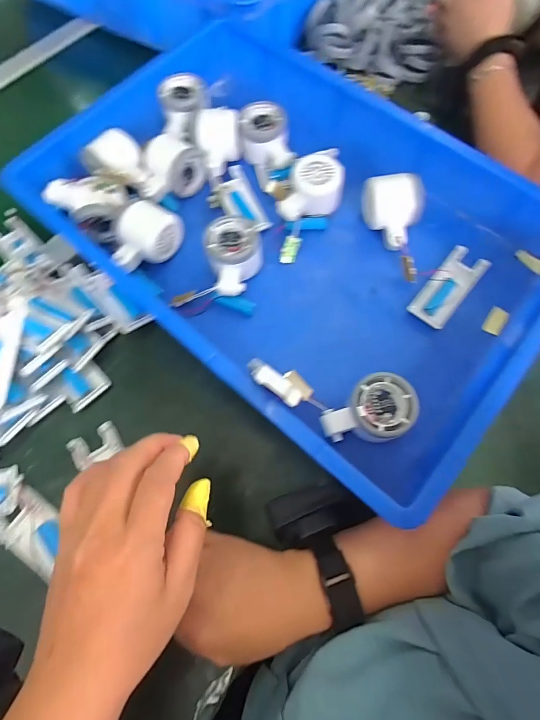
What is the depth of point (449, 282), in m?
0.407
